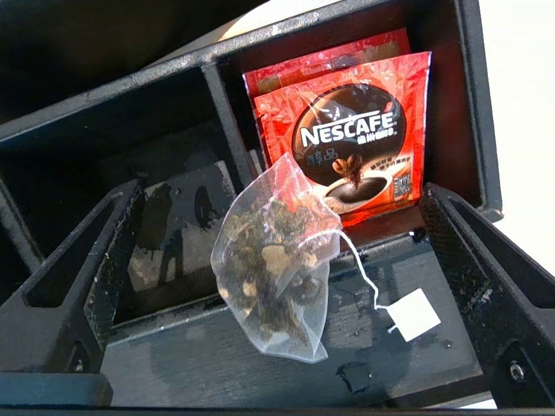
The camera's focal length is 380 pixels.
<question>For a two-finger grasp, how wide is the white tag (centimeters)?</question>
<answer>2.0 cm</answer>
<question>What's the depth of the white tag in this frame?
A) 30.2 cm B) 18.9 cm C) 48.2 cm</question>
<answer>B) 18.9 cm</answer>
